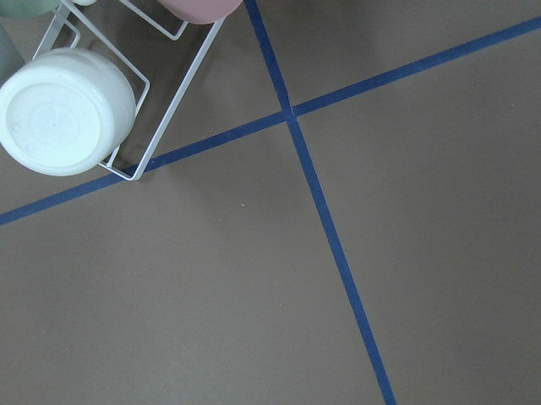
The segment joining the surface at (175, 324) and the surface at (359, 256) has a length of 18.5 cm.
The segment joining the surface at (445, 33) and the surface at (55, 362) has a length of 47.6 cm.
The segment joining the surface at (140, 170) and the surface at (445, 271) has a length of 29.4 cm.
The depth of the surface at (359, 256) is 36.2 cm.
The surface at (445, 33) has a depth from the camera of 34.2 cm.
Looking through the camera, the surface at (140, 170) is about 36.1 cm away.
By my estimate, the surface at (175, 324) is 37.5 cm from the camera.
The surface at (55, 362) sits 38.4 cm from the camera.
